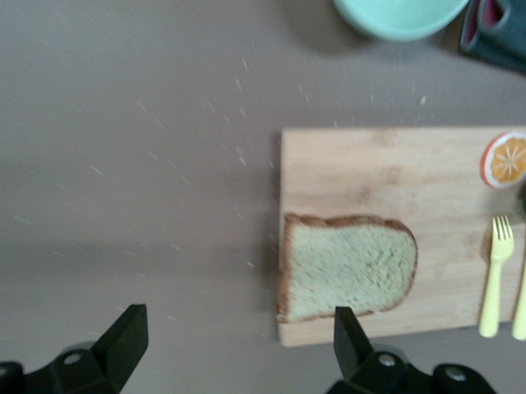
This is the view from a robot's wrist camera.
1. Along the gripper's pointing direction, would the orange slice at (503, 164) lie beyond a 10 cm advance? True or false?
True
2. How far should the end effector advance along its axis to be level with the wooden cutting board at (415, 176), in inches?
Approximately 6 in
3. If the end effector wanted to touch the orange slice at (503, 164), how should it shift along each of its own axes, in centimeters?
Right: 26 cm, then up: 8 cm, then forward: 17 cm
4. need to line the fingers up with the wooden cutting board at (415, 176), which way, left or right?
Right
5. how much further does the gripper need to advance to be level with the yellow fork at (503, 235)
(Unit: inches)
Approximately 7 in
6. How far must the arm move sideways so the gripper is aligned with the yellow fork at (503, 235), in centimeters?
Right: 27 cm
